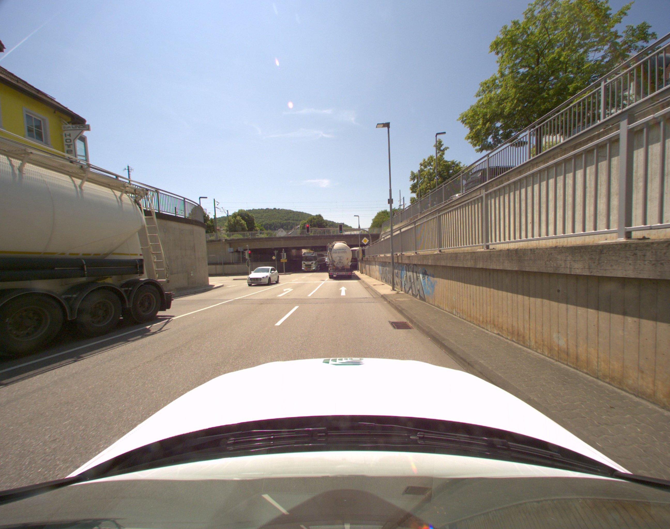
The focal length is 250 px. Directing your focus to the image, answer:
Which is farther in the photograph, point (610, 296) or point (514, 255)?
point (514, 255)

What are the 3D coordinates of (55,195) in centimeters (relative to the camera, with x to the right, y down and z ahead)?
(-554, -129, 489)

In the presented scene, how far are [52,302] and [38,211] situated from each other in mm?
1682

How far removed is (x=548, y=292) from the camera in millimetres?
3412

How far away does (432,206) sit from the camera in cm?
1767

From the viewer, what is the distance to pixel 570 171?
307 cm

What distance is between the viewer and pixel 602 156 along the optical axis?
274 centimetres

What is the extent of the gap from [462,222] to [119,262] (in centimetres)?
842

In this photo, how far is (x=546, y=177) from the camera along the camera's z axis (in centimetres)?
349

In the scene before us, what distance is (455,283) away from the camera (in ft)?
20.5

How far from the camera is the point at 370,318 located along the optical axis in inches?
284

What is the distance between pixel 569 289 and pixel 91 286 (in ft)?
30.4

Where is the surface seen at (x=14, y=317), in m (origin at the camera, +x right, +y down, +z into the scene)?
(-5.57, 0.92, 4.30)

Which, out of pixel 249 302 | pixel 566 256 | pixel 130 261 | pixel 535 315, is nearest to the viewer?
pixel 566 256

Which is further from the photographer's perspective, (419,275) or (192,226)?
(192,226)

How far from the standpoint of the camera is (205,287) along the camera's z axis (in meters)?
17.3

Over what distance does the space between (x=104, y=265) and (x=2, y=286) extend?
4.98 feet

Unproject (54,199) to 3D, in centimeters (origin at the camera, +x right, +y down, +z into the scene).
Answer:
(-553, -122, 486)

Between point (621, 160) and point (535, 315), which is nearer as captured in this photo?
point (621, 160)

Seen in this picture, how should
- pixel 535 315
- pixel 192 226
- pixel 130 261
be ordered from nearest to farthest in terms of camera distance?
pixel 535 315 → pixel 130 261 → pixel 192 226

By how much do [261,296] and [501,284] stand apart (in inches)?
419

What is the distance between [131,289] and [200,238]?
494 inches

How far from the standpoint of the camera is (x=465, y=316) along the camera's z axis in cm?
582
